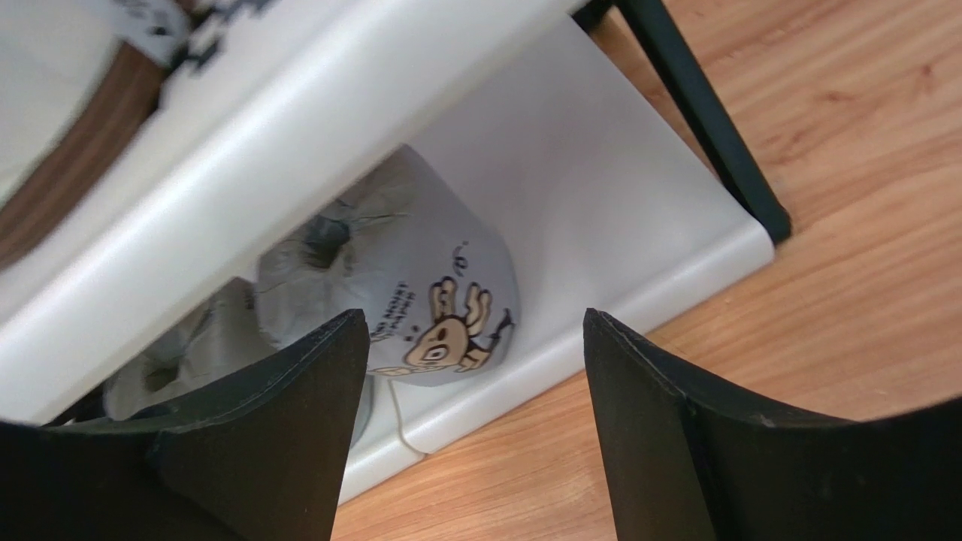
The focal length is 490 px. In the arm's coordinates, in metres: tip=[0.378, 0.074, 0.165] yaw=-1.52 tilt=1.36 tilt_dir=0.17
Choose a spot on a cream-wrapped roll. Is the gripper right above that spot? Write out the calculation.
Cream-wrapped roll: pixel (395, 256)
Where the gripper would land: (610, 402)
Error right in the image ≈ -0.045 m
Error up in the image ≈ 0.041 m
Image right, in the arm's axes = (cos(yaw), sin(yaw)) = (cos(-1.52), sin(-1.52)) = (0.051, -0.999)
Image up, in the arm's axes = (-sin(yaw), cos(yaw)) = (0.999, 0.051)
Move = error right × image right + error up × image up = -0.045 × (0.051, -0.999) + 0.041 × (0.999, 0.051) = (0.039, 0.047) m
New position = tip + move = (0.378, 0.074) + (0.039, 0.047) = (0.417, 0.121) m
Length of the move = √(0.039² + 0.047²) = 0.061 m
Lined up (within 0.02 m)? 0.061 ≥ 0.02, so no
